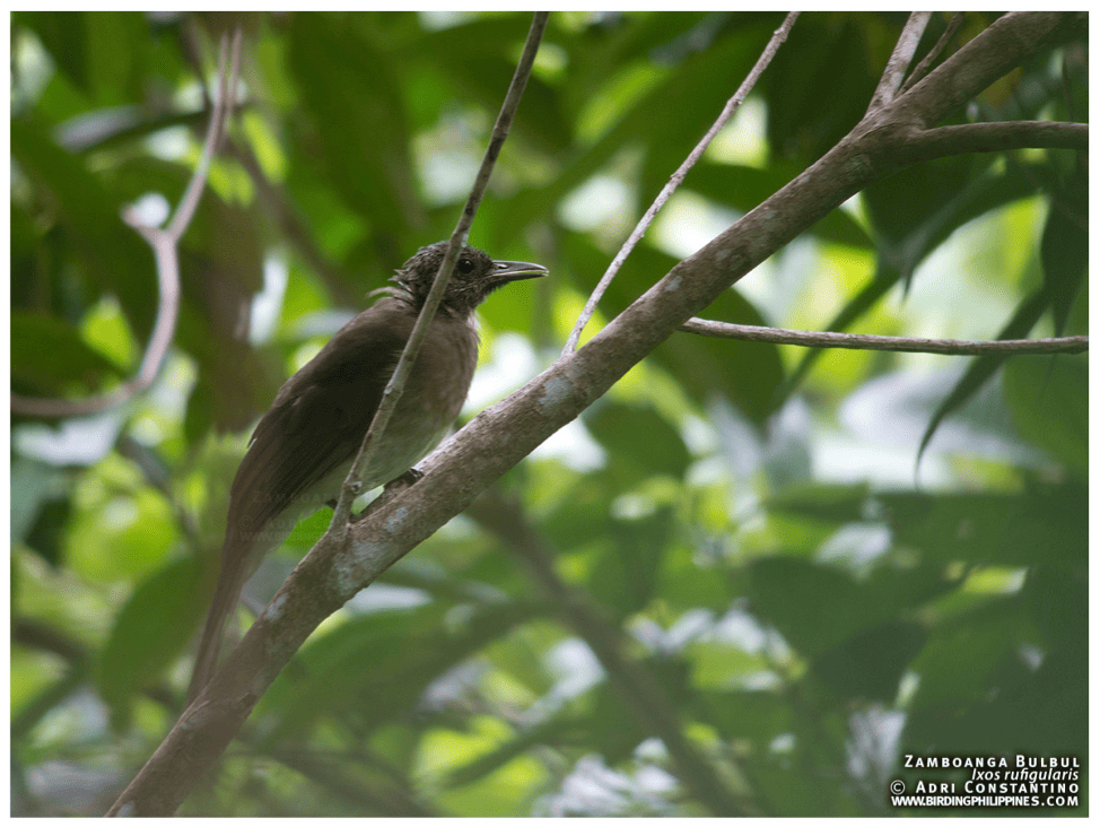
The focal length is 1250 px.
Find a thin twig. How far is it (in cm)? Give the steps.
Location: (438, 283)
Endpoints: (339, 531), (547, 11)
Size in the image = sqrt((547 - 339)^2 + (531 - 11)^2) = 560 px
True size: about 18.0 cm
Depth = focal length * true size / size in the image = 1250 * 18.0 / 560 = 40.2 cm
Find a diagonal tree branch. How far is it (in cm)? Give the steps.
Location: (565, 399)
Endpoints: (111, 812), (1073, 12)
Size in the image = sqrt((1073 - 111)^2 + (812 - 12)^2) = 1251 px
True size: about 42.9 cm
Depth = focal length * true size / size in the image = 1250 * 42.9 / 1251 = 42.9 cm
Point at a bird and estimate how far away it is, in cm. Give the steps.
Location: (347, 411)
Endpoints: (188, 703), (486, 255)
Size in the image = sqrt((486 - 188)^2 + (703 - 255)^2) = 538 px
True size: about 22.6 cm
Depth = focal length * true size / size in the image = 1250 * 22.6 / 538 = 52.5 cm
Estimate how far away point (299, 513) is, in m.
0.529
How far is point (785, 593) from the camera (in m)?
0.669
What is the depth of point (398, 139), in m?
0.671
